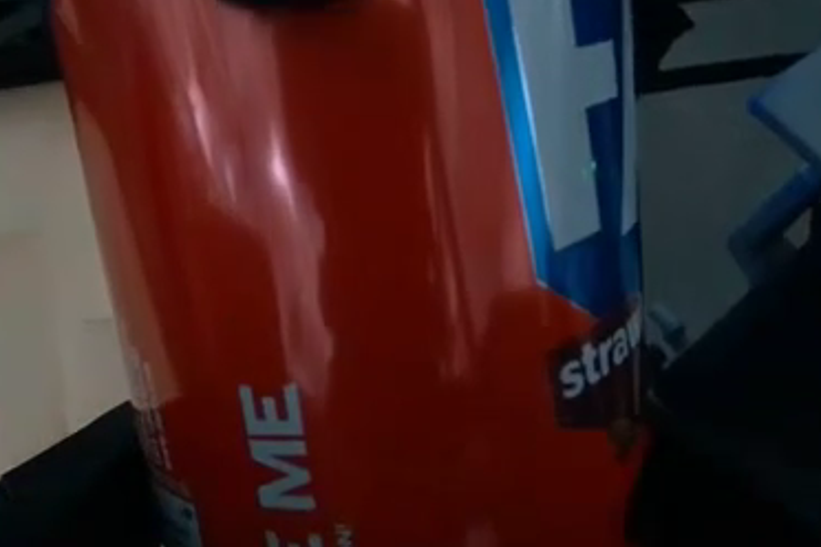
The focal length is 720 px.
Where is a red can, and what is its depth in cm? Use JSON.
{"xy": [360, 153], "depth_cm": 6.5}
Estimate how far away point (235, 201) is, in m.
0.07
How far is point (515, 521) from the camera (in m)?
0.07
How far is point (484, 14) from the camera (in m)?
0.06
